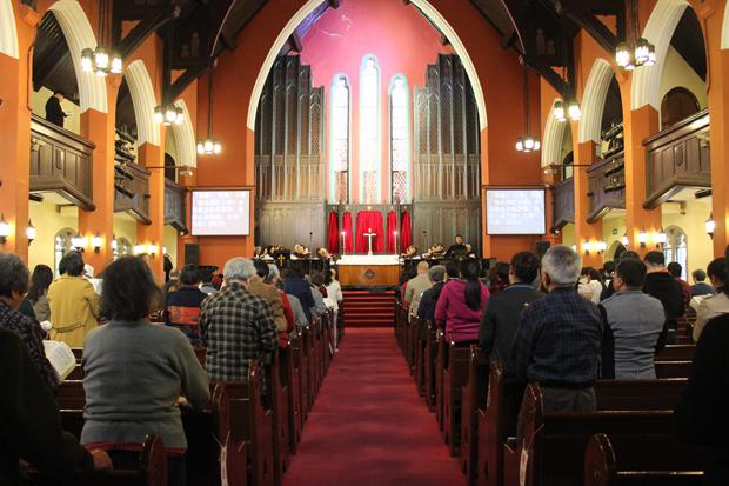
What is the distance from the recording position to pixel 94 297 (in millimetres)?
5156

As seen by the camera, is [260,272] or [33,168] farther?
[33,168]

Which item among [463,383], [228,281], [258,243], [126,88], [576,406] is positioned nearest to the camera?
[576,406]

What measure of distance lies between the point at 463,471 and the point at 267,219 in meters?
17.1

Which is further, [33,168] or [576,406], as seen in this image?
[33,168]

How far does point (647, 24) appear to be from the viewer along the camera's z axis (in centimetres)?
1147

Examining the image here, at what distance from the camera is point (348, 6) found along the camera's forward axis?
23.4 meters

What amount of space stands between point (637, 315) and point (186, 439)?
7.52 feet

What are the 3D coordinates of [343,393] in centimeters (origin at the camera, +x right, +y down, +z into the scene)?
(-24, 173, 782)

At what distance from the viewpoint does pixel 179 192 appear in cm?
1770

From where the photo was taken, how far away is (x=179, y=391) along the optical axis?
244 cm

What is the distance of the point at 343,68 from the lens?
75.7 feet

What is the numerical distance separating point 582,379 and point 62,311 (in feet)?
12.7

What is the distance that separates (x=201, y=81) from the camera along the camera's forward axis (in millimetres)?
18359

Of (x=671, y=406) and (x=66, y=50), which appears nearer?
(x=671, y=406)

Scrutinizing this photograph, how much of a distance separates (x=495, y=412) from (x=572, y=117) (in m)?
10.6

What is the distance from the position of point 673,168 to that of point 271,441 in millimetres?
9136

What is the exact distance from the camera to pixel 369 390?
8047 mm

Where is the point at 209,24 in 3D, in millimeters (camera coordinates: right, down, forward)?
(-3579, -5063, 15766)

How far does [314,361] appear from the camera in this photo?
757 centimetres

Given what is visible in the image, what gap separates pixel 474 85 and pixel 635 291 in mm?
15505

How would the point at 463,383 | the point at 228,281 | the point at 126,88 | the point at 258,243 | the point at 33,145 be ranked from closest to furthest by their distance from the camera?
the point at 228,281 → the point at 463,383 → the point at 33,145 → the point at 126,88 → the point at 258,243

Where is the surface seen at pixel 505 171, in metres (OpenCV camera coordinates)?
(3.76, -1.92, 18.22)
